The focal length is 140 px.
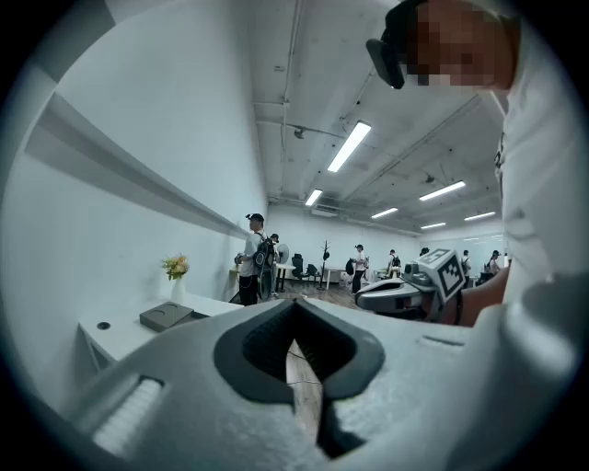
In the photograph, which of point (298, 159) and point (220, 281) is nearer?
point (220, 281)

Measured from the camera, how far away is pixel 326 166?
10.209 ft

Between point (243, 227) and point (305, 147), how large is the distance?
1.992m

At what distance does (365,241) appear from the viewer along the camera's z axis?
17.863 feet

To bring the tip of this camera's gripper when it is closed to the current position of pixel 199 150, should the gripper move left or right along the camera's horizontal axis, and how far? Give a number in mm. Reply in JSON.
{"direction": "left", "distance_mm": 662}

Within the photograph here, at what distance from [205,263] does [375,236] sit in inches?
239.91

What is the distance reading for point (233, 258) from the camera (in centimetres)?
244.2

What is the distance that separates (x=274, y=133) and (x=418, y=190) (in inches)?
175.74

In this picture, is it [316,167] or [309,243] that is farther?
[309,243]

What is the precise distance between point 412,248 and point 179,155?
820.3 cm

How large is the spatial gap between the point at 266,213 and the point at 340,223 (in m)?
2.963

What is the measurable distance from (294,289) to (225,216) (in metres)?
3.416

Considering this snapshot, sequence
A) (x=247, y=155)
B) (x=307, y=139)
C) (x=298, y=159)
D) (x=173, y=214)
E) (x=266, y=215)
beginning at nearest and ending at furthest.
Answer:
1. (x=173, y=214)
2. (x=247, y=155)
3. (x=307, y=139)
4. (x=298, y=159)
5. (x=266, y=215)

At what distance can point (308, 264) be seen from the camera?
499.4 cm

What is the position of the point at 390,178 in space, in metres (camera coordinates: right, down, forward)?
(2.658, -1.551, 3.230)

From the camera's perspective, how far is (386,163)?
2666 mm

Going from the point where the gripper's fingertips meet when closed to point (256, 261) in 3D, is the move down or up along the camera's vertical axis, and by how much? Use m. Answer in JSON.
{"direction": "down", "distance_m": 0.295}

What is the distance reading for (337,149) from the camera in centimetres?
251.2

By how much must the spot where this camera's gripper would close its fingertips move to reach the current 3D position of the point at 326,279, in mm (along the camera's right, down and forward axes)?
(1205, 1607, 4918)

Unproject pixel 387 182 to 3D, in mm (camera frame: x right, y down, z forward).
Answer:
(2708, -1520, 3435)

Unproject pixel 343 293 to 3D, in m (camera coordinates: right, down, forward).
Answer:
(1.620, 1.918, 4.196)

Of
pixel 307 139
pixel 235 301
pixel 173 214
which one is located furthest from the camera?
pixel 235 301

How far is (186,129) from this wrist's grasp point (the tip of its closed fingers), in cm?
102.8

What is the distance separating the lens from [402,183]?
3.292 m

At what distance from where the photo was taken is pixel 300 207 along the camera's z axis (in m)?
5.363

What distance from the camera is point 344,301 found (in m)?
3.566

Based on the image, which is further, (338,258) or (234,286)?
(338,258)
